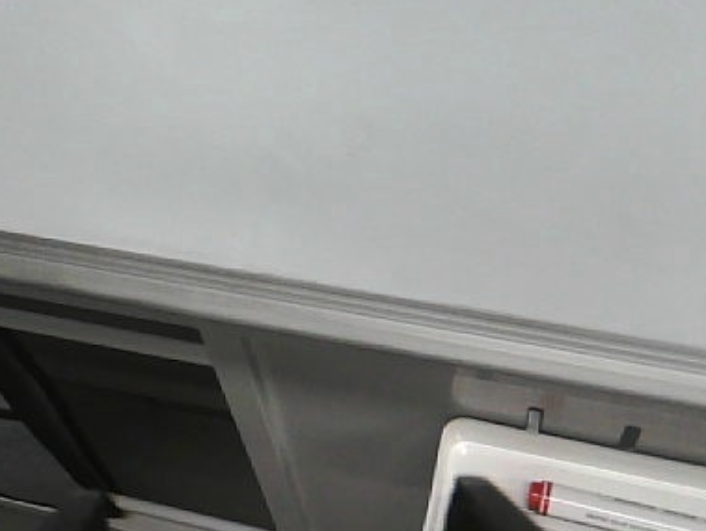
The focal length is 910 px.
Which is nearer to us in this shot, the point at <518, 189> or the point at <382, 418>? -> Closer: the point at <518, 189>
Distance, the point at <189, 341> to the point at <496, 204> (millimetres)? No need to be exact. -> It comes to 197 mm.
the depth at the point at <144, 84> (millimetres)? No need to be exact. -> Looks like 290 mm.
